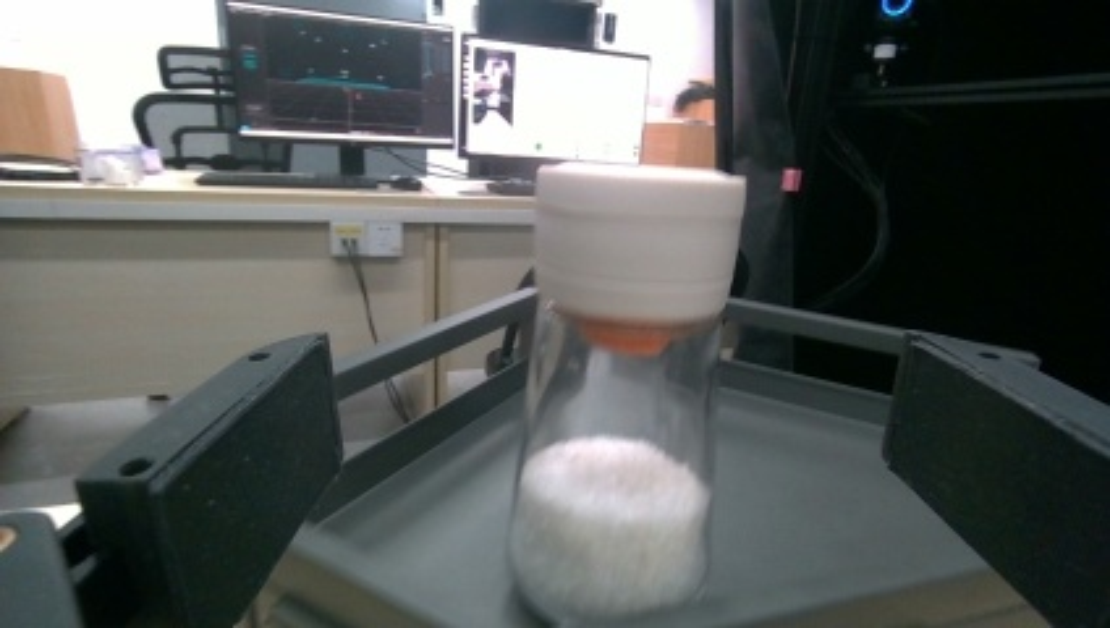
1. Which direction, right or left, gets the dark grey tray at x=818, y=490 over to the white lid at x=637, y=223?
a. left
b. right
a. left
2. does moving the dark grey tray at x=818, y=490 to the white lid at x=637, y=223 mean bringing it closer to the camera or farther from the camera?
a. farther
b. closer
b. closer
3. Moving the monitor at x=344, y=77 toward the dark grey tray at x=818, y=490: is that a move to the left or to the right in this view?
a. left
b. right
b. right
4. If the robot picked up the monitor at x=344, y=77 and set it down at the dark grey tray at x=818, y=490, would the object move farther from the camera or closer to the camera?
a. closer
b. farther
a. closer
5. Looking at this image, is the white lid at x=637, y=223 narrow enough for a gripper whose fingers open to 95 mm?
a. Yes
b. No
a. Yes
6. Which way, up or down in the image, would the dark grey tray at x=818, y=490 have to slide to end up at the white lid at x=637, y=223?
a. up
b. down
a. up
